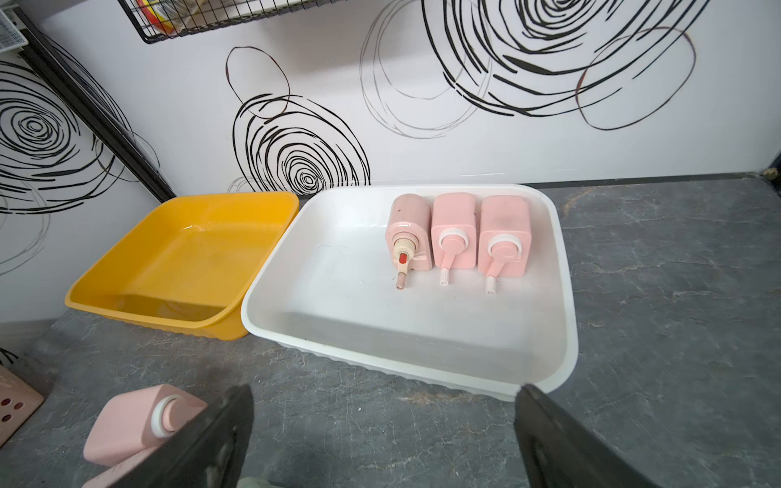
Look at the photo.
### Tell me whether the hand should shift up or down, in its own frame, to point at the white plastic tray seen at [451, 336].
In the tool frame, pointing straight at the white plastic tray seen at [451, 336] requires the gripper to move down.

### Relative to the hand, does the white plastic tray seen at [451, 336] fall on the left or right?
Looks like right.

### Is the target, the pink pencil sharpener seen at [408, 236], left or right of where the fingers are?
From what I can see, right.

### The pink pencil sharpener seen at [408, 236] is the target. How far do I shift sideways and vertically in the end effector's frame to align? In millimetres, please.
It's 29 millimetres right and 54 millimetres down in the gripper's frame.

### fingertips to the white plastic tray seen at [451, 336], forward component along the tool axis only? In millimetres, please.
178 millimetres or so.

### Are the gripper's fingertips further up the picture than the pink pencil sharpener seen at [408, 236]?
No.

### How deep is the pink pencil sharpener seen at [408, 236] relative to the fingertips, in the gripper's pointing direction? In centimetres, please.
23.8 centimetres along the approach axis.

